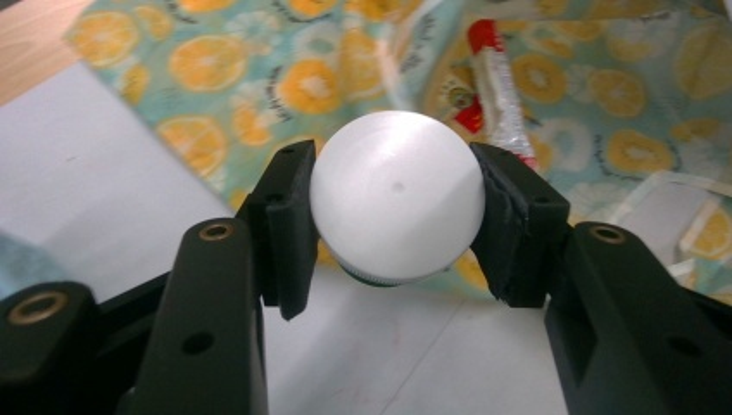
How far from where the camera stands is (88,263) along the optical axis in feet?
0.683

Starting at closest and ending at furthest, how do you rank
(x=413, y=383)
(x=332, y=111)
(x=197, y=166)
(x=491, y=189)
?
(x=491, y=189), (x=413, y=383), (x=197, y=166), (x=332, y=111)

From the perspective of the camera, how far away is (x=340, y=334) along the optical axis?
211mm

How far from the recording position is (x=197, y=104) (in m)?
0.249

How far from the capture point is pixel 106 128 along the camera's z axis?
0.243m

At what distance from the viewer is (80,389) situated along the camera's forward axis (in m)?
0.050

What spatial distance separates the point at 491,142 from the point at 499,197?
16.3cm

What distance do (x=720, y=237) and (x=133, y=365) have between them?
1.141 ft

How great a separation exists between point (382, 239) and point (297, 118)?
199 mm

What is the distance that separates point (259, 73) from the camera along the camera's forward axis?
26.8cm

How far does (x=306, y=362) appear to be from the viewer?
204 mm

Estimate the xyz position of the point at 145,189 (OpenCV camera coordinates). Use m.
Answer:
(-0.136, -0.011, 0.230)

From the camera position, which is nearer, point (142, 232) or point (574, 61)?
point (142, 232)

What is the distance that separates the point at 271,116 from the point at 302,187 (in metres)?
0.193

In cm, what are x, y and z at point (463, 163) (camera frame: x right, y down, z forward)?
(2.1, -1.0, 8.2)

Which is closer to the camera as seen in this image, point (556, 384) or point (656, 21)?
point (556, 384)

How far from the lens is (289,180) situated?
0.246 ft

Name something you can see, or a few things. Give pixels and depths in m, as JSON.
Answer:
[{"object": "small white bottle", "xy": [397, 196], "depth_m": 0.079}]
